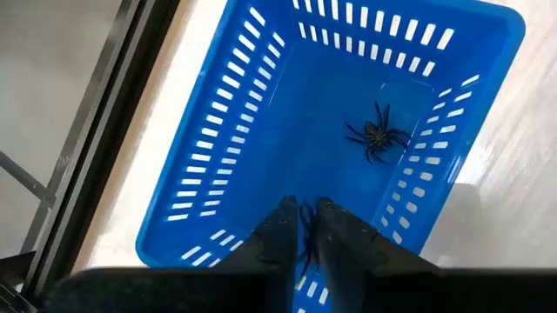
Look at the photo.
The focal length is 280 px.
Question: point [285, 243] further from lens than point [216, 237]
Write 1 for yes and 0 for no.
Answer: 0

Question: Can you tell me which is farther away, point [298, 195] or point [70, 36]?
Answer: point [70, 36]

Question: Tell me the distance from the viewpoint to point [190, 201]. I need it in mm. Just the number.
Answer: 157

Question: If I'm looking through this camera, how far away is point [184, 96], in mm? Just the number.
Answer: 201

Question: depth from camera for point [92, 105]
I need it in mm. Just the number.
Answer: 207

